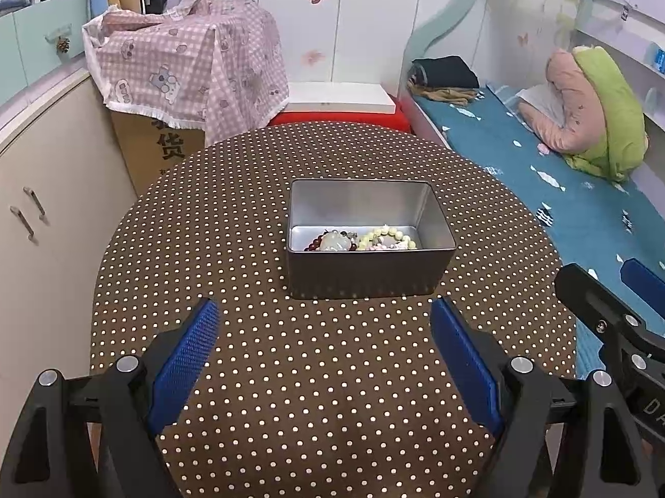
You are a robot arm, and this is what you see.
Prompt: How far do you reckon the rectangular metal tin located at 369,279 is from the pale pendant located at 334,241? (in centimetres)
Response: 6.5 centimetres

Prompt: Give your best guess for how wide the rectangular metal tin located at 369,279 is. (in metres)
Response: 0.117 metres

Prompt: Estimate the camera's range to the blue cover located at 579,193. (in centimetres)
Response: 95.8 centimetres

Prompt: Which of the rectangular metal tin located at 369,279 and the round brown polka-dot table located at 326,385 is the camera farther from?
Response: the rectangular metal tin

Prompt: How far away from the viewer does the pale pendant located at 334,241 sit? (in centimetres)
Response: 31.8 centimetres

